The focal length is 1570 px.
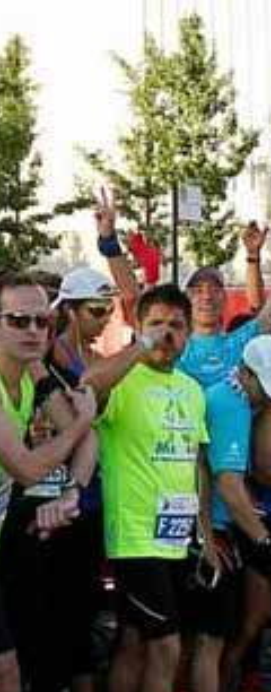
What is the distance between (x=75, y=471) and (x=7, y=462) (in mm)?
529

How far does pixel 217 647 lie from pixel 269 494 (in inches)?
27.7

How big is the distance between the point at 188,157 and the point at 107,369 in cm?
3469

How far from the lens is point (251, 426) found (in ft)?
20.9

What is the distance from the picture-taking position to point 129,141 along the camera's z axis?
40.7m

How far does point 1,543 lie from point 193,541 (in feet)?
2.39

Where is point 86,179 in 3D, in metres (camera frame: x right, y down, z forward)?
(-1.42, -4.88, 46.12)

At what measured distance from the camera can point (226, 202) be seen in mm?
43503

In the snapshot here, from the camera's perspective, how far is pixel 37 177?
137 feet

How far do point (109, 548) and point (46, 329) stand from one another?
3.28 ft

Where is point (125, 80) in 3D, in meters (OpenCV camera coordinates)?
(-0.27, -7.33, 43.17)

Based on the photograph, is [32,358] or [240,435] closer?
[32,358]

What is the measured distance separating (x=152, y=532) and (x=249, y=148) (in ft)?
112

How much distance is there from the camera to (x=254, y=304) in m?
8.49

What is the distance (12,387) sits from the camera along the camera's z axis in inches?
202

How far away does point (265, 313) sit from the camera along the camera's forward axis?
22.3 ft

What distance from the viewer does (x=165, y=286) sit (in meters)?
5.70

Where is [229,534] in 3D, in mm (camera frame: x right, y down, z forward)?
(370, 745, 6336)

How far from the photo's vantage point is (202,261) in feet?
131
